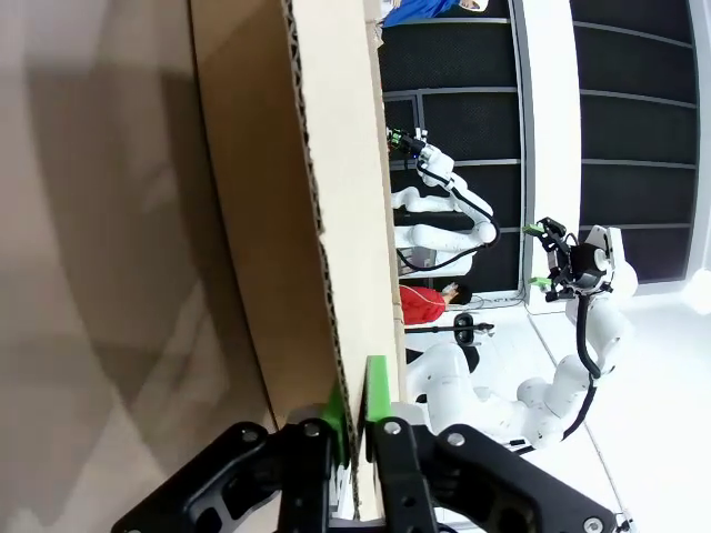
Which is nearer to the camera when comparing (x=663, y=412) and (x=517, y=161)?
(x=663, y=412)

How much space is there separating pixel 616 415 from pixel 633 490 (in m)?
0.87

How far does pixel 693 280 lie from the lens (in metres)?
4.42

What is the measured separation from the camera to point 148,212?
0.15m

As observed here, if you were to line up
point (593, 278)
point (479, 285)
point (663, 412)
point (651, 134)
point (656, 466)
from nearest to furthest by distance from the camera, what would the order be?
point (593, 278) → point (656, 466) → point (663, 412) → point (651, 134) → point (479, 285)

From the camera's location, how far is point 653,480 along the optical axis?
2267 millimetres

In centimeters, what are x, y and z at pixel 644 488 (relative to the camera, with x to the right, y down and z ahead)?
(228.4, 169.7, 224.4)

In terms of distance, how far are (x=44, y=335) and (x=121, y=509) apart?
0.07m

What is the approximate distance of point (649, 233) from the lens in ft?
14.67

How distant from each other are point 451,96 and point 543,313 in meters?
3.12

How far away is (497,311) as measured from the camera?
17.688ft

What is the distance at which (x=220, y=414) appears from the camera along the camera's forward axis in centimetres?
20.3

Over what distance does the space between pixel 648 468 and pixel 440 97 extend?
14.636ft

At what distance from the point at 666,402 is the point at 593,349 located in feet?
11.62

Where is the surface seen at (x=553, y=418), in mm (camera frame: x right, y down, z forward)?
(541, 396, 956)

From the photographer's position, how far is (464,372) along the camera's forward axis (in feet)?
3.19

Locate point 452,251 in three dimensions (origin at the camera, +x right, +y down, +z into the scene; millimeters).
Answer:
(533, -115, 2152)

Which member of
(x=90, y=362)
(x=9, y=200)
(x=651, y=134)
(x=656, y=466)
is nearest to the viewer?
(x=9, y=200)

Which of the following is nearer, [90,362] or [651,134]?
[90,362]

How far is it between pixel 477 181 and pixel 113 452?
5.20m

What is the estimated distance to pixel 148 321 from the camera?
5.94 inches

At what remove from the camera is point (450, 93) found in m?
4.40

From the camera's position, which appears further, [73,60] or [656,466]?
[656,466]
